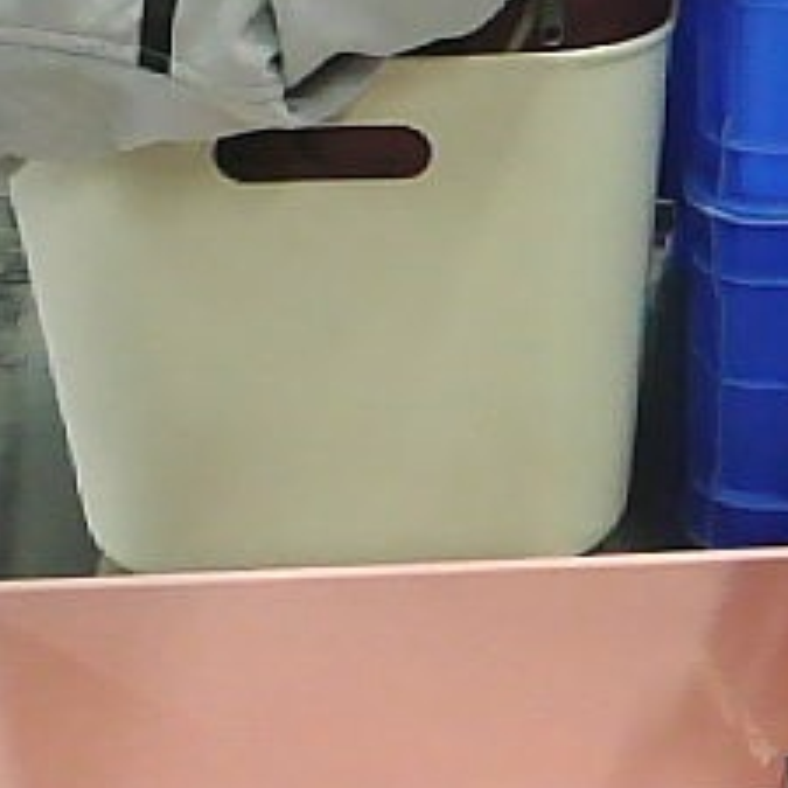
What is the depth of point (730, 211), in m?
0.652
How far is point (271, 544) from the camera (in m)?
0.691
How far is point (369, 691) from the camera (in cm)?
56.9
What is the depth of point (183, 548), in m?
0.691
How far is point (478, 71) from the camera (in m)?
0.607
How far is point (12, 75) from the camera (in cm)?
51.6
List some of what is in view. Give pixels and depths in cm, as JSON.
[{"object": "dark red garment", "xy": [628, 1], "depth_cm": 63.8}, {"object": "cream plastic basket", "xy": [397, 320], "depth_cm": 65.0}]
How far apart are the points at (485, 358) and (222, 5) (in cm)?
20.6
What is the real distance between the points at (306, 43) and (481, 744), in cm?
24.1
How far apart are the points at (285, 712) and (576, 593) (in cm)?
10.5
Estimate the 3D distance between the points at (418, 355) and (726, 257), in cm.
12.4
